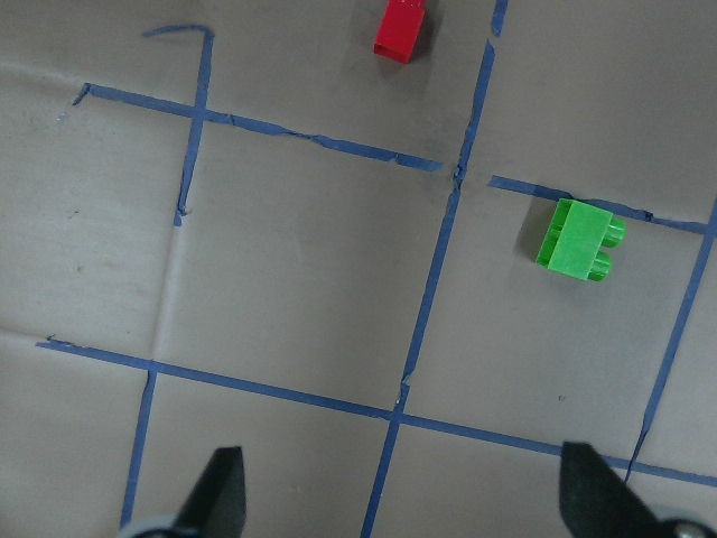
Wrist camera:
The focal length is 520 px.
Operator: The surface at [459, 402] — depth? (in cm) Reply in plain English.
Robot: Estimated at 50.7 cm.
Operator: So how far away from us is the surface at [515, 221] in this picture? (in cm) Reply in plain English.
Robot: Estimated at 47.7 cm.
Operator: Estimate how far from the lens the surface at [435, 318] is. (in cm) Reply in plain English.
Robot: The depth is 49.3 cm.
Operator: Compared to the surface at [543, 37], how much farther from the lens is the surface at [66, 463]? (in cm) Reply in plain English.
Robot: About 6.9 cm further away.
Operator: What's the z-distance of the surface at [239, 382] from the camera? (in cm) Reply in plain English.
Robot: Roughly 50.4 cm from the viewpoint.
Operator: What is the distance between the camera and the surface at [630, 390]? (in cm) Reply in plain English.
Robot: Somewhere near 50.4 cm.
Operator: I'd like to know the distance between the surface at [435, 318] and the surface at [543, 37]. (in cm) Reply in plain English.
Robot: Roughly 26.6 cm.
